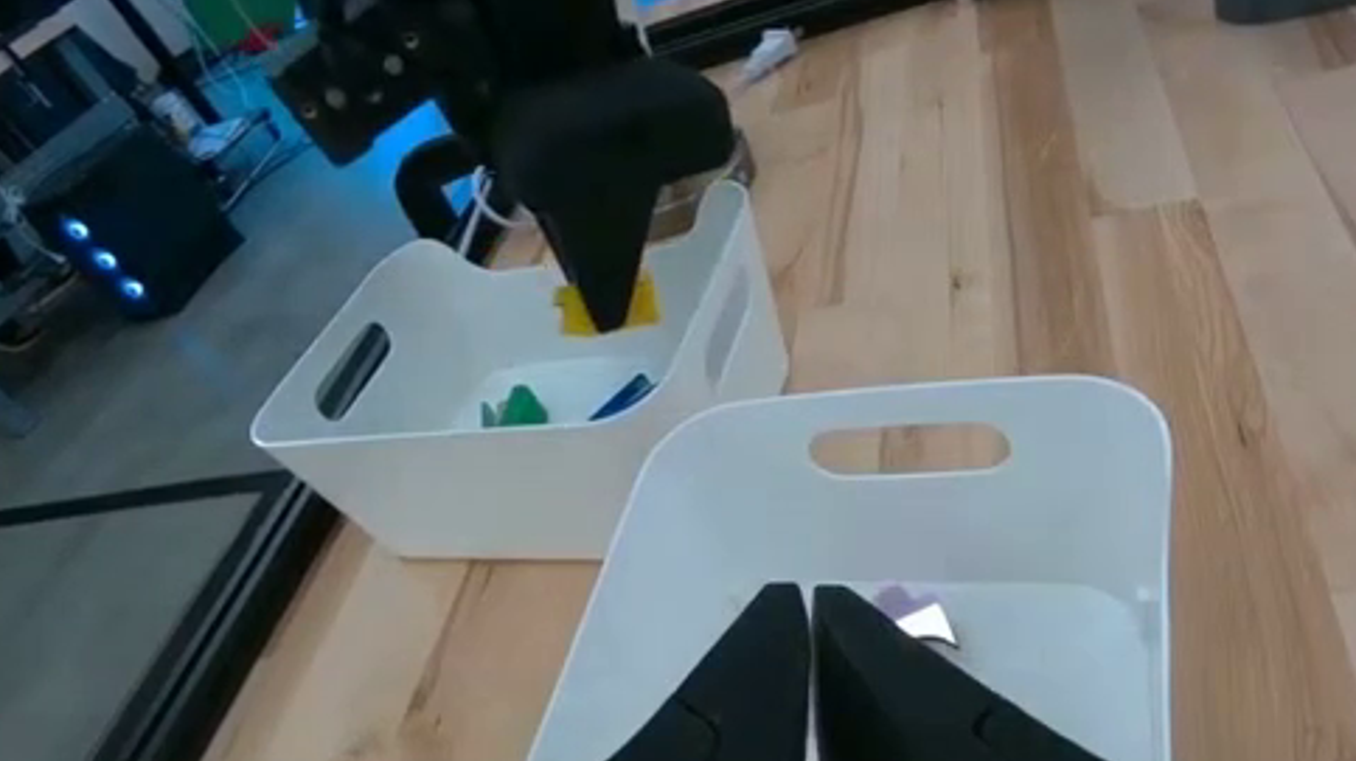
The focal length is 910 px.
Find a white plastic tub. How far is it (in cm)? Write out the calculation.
Location: (456, 487)
Opposite edges: (261, 449), (782, 345)
Apparent size = sqrt((782 - 261)**2 + (449 - 345)**2) = 531 px
Actual size ~ 20.7 cm
Depth = focal length * actual size / apparent size = 910 * 20.7 / 531 = 35.5 cm
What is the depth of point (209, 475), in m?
2.240
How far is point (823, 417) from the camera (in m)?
0.260
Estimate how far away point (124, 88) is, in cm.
337.1
